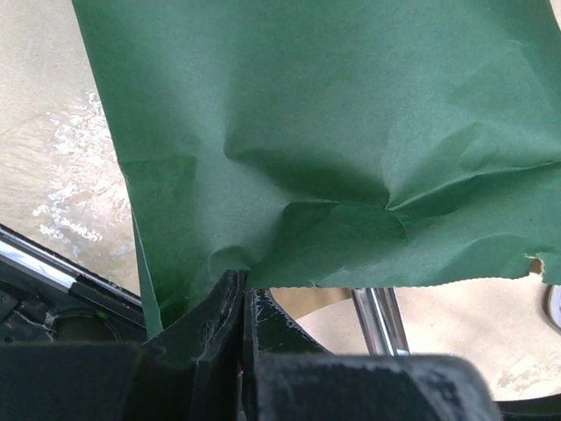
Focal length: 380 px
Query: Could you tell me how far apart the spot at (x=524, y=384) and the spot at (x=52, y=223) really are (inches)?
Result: Straight line: 20.3 inches.
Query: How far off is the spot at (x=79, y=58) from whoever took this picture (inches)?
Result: Looks like 11.0 inches.
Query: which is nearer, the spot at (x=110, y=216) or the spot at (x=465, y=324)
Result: Going with the spot at (x=110, y=216).
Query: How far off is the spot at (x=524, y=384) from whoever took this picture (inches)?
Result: It's roughly 17.0 inches from the lens.
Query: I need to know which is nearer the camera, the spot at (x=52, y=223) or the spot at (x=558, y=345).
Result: The spot at (x=52, y=223) is the nearer one.
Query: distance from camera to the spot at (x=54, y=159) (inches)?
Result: Roughly 11.3 inches.
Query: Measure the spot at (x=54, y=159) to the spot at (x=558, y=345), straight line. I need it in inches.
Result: Best guess: 21.6 inches.
